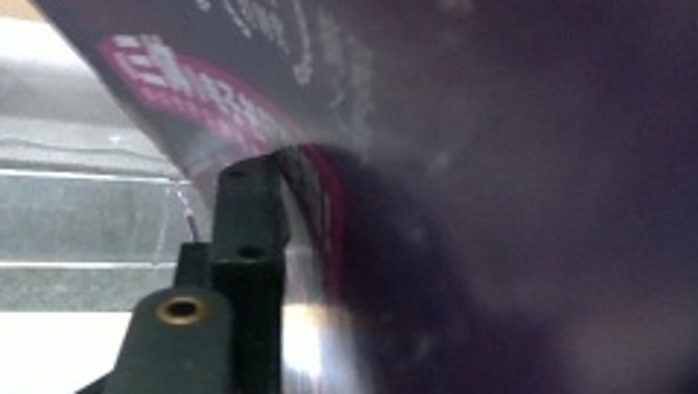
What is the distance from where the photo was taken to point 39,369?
0.912 feet

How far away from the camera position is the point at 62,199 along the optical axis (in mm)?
198

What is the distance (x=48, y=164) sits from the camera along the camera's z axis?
1.418 metres

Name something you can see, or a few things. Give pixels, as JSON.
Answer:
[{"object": "purple cover", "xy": [462, 106]}]

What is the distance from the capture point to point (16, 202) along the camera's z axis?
19.3cm

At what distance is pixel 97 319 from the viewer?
1.040 feet

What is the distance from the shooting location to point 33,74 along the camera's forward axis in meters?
1.717
